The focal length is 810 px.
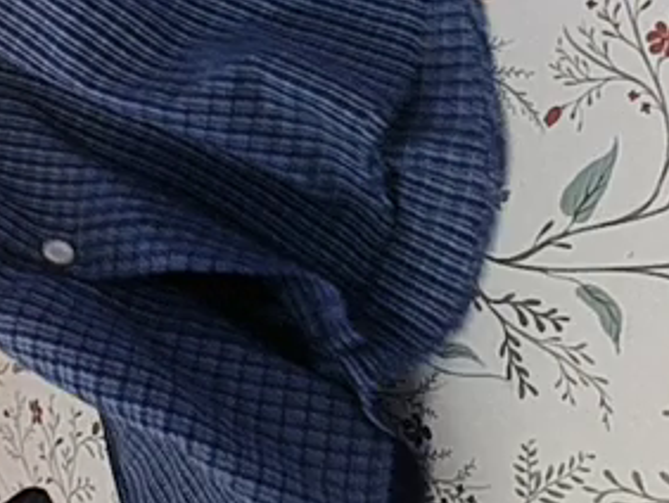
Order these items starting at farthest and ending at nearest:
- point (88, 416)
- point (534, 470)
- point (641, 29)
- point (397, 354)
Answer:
point (88, 416)
point (397, 354)
point (534, 470)
point (641, 29)

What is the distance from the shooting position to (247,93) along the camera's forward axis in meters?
0.30

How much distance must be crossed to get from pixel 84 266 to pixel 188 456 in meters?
0.07

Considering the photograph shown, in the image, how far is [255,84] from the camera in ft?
0.99

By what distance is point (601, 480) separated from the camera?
274 mm

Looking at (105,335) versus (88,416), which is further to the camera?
(88,416)

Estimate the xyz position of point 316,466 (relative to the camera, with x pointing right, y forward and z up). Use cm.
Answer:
(-0.7, 29.3, -7.9)

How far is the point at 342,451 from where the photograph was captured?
0.978ft

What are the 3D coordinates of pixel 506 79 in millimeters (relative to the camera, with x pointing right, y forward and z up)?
(67, 304, 66)

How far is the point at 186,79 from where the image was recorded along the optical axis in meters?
0.30

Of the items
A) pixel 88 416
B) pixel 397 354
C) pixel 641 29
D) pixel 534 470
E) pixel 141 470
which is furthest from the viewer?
pixel 88 416

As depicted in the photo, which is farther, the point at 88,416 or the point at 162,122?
the point at 88,416

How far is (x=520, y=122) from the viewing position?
11.79 inches

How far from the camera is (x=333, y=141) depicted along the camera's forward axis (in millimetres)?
311

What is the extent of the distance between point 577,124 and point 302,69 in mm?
106

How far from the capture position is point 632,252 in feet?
0.88

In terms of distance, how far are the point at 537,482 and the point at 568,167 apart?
11.9 centimetres

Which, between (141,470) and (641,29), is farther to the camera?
(141,470)

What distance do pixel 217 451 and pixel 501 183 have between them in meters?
0.14

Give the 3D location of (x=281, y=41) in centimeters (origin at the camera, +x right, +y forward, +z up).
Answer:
(-2.1, 30.9, 8.2)

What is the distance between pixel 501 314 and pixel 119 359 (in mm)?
141

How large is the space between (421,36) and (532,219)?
89 millimetres

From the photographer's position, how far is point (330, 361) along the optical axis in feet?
1.03
